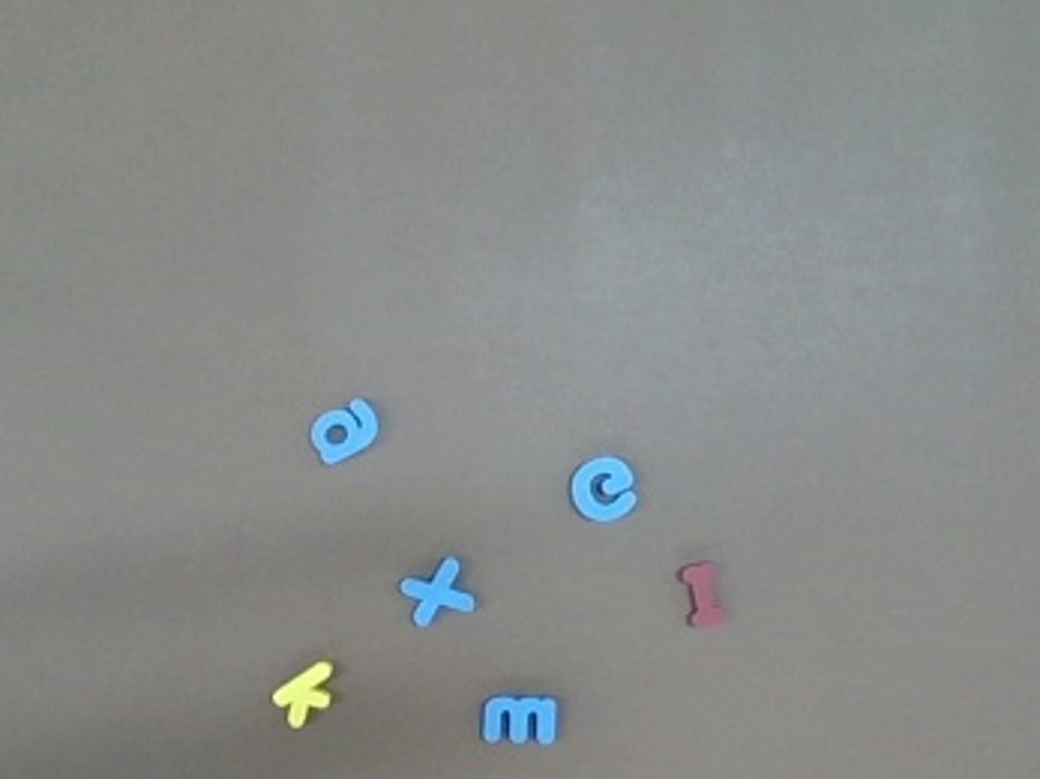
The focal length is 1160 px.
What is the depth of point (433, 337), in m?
0.57
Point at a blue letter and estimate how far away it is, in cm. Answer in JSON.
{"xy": [514, 720], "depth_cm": 59.6}
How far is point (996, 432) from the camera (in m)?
0.58
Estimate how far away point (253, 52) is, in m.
0.56
